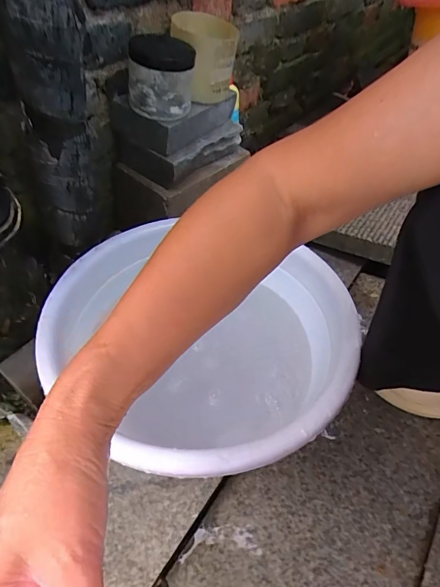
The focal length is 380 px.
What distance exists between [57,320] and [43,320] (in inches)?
0.78

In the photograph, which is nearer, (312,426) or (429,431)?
(312,426)

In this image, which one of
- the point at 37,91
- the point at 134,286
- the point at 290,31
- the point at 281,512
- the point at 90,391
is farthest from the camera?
the point at 290,31

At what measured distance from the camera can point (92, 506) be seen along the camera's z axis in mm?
178

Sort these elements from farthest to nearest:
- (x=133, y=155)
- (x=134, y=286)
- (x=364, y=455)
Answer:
1. (x=133, y=155)
2. (x=364, y=455)
3. (x=134, y=286)

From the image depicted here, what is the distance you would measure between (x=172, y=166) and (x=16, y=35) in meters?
0.244

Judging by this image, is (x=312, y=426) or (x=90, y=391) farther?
(x=312, y=426)

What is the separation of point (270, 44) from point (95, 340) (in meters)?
0.874

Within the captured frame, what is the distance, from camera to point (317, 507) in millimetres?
488

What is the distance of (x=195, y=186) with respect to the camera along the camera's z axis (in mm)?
619

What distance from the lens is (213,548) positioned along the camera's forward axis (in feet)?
1.470

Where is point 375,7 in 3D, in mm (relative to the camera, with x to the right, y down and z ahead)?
(482, -886, 1188)

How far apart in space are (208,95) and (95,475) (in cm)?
57.7

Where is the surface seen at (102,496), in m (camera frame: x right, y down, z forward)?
(-0.056, 0.097, 0.183)

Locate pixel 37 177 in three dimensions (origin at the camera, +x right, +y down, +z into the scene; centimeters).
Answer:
(-23.4, -14.9, 49.2)

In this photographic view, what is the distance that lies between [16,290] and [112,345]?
31.3 cm

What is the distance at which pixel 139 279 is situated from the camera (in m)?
0.243

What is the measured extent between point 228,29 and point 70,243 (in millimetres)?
443

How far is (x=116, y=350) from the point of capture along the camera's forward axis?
0.711 feet

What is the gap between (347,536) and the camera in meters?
0.470

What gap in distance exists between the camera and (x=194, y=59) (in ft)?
1.694

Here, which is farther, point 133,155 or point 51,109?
point 133,155

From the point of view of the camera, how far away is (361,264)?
2.472ft
